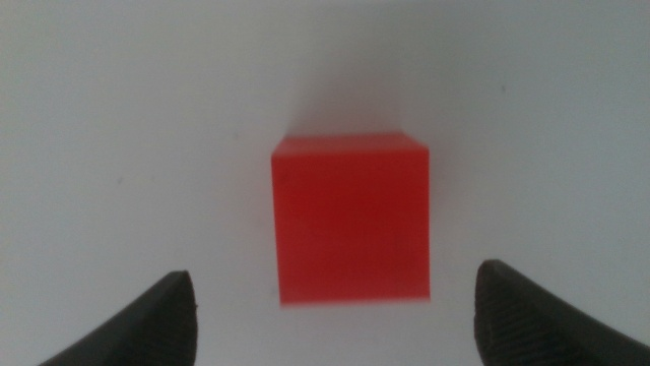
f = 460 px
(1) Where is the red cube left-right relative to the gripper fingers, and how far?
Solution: Measured sideways from the fingers, the position of the red cube is 4 millimetres to the right.
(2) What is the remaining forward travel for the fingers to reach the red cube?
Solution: Only counting the approach direction, the red cube is forward of the fingertip plane by 28 millimetres.
